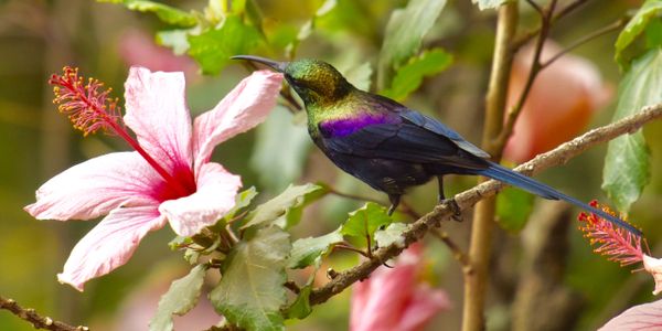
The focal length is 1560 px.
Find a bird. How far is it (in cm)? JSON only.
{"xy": [394, 138], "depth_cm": 74.6}
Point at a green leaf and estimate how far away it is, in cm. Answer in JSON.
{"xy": [633, 145], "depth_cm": 82.7}
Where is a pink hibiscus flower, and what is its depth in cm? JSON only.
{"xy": [147, 169], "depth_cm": 75.7}
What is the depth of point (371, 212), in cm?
74.5
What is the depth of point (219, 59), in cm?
87.8
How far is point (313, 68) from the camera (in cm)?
75.2
